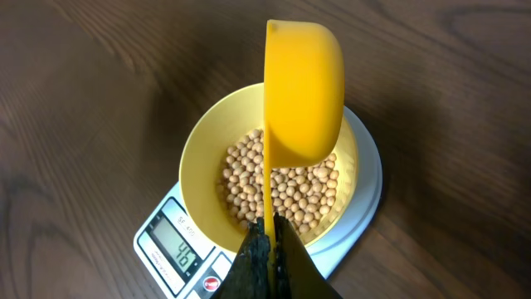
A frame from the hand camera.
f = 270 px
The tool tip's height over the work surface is 0.143m.
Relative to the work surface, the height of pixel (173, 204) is 0.022m.
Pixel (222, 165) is 0.052m above the work surface.
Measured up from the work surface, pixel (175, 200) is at 0.023m.
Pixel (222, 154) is 0.055m above the work surface.
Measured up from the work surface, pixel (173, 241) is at 0.018m.
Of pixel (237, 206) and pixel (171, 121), pixel (171, 121) is lower.
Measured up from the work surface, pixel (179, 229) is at 0.020m.
